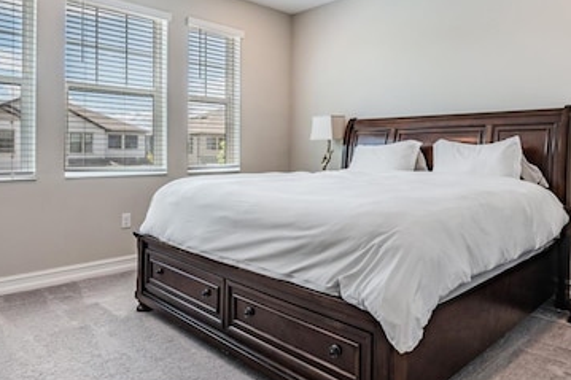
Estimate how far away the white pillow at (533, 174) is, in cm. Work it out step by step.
Edges: (521, 165), (549, 187)
Physical size ~ 25.3 cm
Size in pixels = sqrt((549 - 521)**2 + (187 - 165)**2) = 36 px
Focal length ~ 440 px
Distance from the camera = focal length * physical size / size in pixels = 440 * 25.3 / 36 = 309.2 cm
